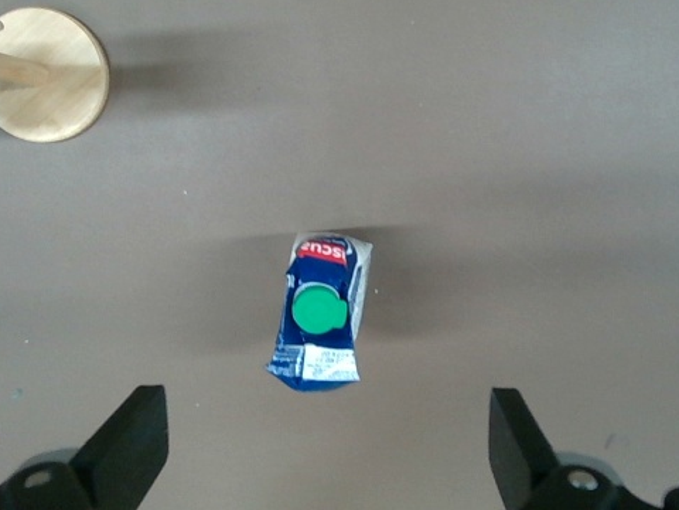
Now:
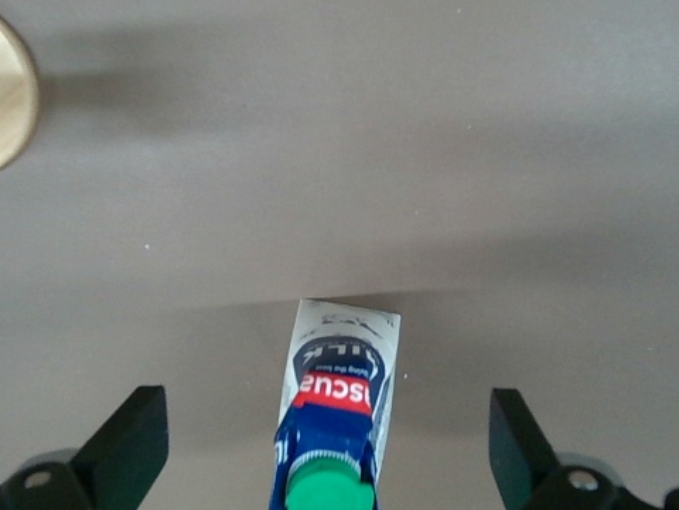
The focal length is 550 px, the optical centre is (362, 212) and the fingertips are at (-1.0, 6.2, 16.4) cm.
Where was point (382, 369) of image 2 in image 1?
[355, 255]
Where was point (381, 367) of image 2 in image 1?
[354, 253]
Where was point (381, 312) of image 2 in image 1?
[357, 239]
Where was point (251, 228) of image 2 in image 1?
[262, 179]
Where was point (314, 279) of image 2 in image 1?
[310, 217]
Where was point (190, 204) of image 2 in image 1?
[218, 161]
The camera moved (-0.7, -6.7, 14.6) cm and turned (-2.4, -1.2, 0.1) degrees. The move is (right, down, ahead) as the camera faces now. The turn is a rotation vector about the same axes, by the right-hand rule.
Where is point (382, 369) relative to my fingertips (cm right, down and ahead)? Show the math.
Same point in image 1: (355, 255)
Lens distortion: small
Without the rotation = (355, 255) rotated by (2.4, 1.2, -0.1) degrees = (367, 232)
Parallax in y = 232 - 369 = -137 px
Pixels from centre = 232 - 212 = 20 px
Depth = (focal length * move down - pixels from centre * move ahead) / parallax = (550 * (-6.7) - 20 * 14.6) / (-137) = (-3685 - 292) / (-137) = -3977 / (-137) = 29.0 cm
Right of the camera = (x - centre x) * depth / focal length = (382 - 362) * 29.0 / 550 = 1.1 cm
Down from the camera = (y - centre y) * depth / focal length = (369 - 212) * 29.0 / 550 = 8.3 cm
Offset = (right, down, depth) - fingertips = (1.1, 8.3, 29.0) - (-1.0, 6.2, 16.4) = (2.1, 2.1, 12.6) cm
Between the fingers? no
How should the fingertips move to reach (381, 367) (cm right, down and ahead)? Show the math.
Same point in image 1: (354, 253)
Lens distortion: small
Without the rotation = (354, 253) rotated by (2.4, 1.2, -0.1) degrees = (366, 230)
Parallax in y = 230 - 367 = -137 px
Pixels from centre = 230 - 212 = 18 px
Depth = (focal length * move down - pixels from centre * move ahead) / parallax = (550 * (-6.7) - 18 * 14.6) / (-137) = (-3685 - 262.8) / (-137) = -3947.8 / (-137) = 28.8 cm
Right of the camera = (x - centre x) * depth / focal length = (381 - 362) * 28.8 / 550 = 1.0 cm
Down from the camera = (y - centre y) * depth / focal length = (367 - 212) * 28.8 / 550 = 8.1 cm
Offset = (right, down, depth) - fingertips = (1.0, 8.1, 28.8) - (-1.0, 6.2, 16.4) = (2.0, 1.9, 12.4) cm
Between the fingers? no
